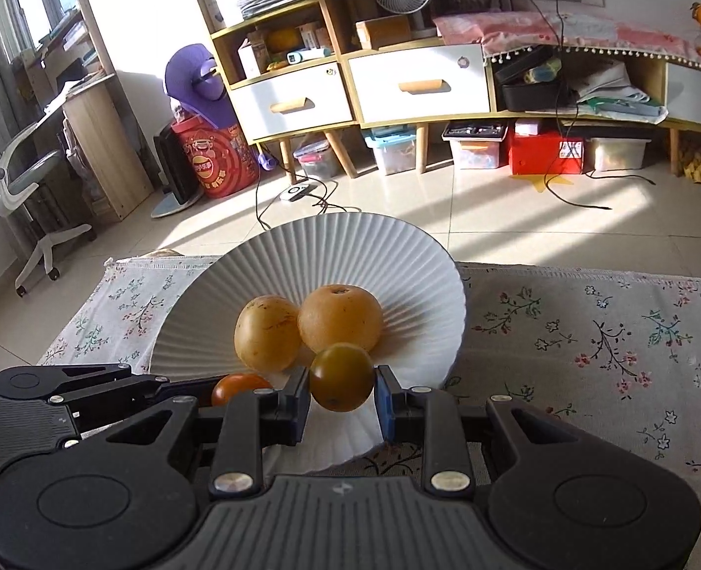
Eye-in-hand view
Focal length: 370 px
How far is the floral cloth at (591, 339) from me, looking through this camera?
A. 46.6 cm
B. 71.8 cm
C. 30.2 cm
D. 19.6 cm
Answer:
D
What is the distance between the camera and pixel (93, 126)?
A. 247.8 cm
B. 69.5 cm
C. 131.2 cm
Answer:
C
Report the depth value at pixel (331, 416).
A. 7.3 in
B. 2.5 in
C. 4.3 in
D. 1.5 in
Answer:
A
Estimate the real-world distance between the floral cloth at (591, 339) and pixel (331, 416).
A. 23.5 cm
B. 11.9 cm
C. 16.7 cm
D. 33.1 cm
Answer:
C
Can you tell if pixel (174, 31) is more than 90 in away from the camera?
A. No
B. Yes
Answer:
A
